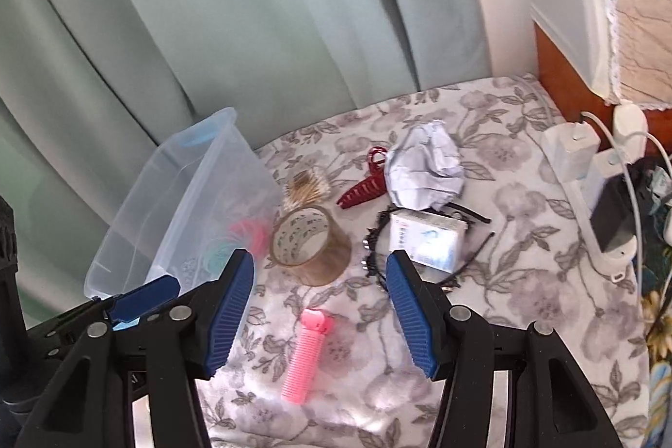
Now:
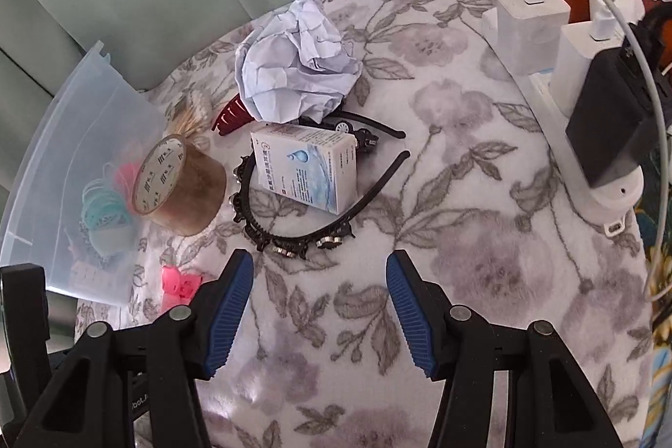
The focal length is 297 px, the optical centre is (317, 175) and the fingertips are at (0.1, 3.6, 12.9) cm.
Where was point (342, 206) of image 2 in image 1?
[453, 267]
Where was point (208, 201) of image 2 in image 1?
[337, 259]
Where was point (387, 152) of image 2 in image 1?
[479, 232]
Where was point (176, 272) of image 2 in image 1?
[318, 314]
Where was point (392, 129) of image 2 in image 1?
[482, 217]
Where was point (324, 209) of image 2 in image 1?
[442, 269]
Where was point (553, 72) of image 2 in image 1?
[585, 180]
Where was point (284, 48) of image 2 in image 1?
[420, 157]
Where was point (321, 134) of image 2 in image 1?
[445, 220]
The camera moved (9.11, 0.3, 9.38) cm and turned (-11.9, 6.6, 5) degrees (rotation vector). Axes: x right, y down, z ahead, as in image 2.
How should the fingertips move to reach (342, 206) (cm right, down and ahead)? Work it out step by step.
In image 1: (453, 267)
Lens distortion: too large to triangulate
Depth by eye ≈ 19.1 cm
Right of the camera = (x - centre x) · depth / focal length = (342 - 317) · 19.1 / 297 = 1.6 cm
Down from the camera = (y - centre y) · depth / focal length = (206 - 175) · 19.1 / 297 = 2.0 cm
From the fingertips = (right, down, depth) - fingertips = (1.6, 2.0, 19.1) - (0.1, 3.6, 12.9) = (1.5, -1.6, 6.2) cm
Between the fingers? no
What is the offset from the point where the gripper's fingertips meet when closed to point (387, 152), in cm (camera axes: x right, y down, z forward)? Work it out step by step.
In image 1: (479, 232)
Lens distortion: too large to triangulate
Depth by eye ≈ 20.7 cm
Right of the camera = (x - centre x) · depth / focal length = (387 - 317) · 20.7 / 297 = 4.9 cm
Down from the camera = (y - centre y) · depth / focal length = (152 - 175) · 20.7 / 297 = -1.6 cm
From the fingertips = (right, down, depth) - fingertips = (4.9, -1.6, 20.7) - (0.1, 3.6, 12.9) = (4.8, -5.2, 7.8) cm
Between the fingers? no
